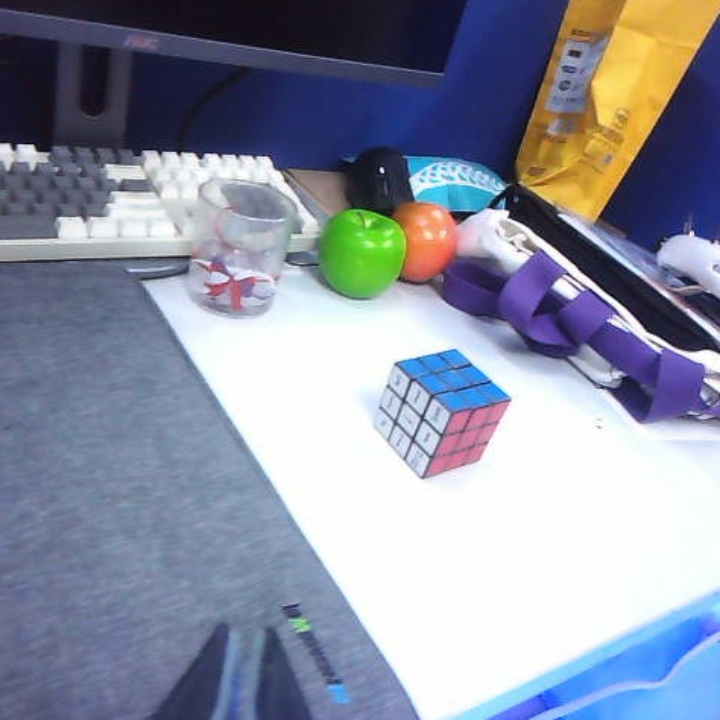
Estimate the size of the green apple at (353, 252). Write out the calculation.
Physical size ~ 7.9 cm
Edges: (319, 242), (402, 266)
Size in the image = sqrt((402 - 319)**2 + (266 - 242)**2) = 86 px
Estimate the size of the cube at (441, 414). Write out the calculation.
Physical size ~ 8.5 cm
Edges: (392, 369), (482, 452)
Size in the image = sqrt((482 - 392)**2 + (452 - 369)**2) = 122 px
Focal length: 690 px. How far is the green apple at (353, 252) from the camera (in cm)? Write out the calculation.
Distance from the camera = focal length * physical size / size in the image = 690 * 7.9 / 86 = 63.4 cm
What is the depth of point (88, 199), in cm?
57.6
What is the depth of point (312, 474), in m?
0.43
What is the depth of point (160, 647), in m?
0.29
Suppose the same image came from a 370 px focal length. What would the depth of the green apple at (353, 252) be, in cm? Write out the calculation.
Distance from the camera = focal length * physical size / size in the image = 370 * 7.9 / 86 = 34.0 cm
